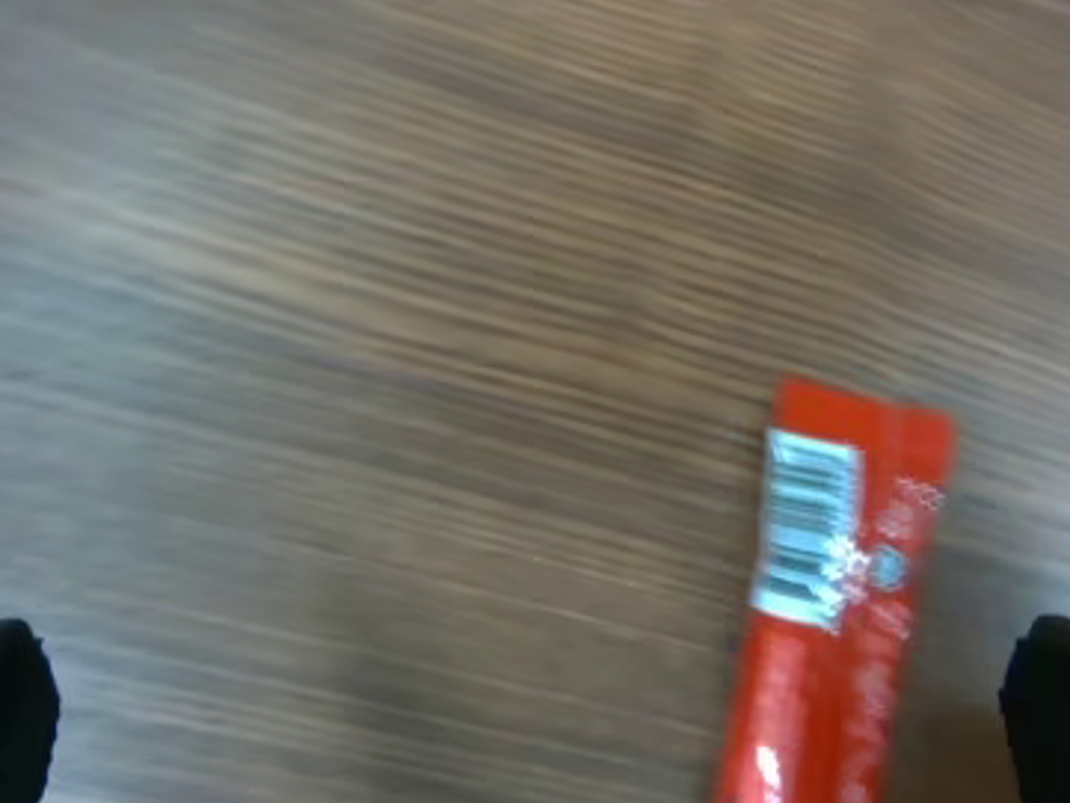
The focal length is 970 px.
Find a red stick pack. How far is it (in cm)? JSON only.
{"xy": [861, 451], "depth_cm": 17.7}
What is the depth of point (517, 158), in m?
0.17
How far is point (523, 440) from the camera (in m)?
0.17
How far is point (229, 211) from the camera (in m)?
0.17
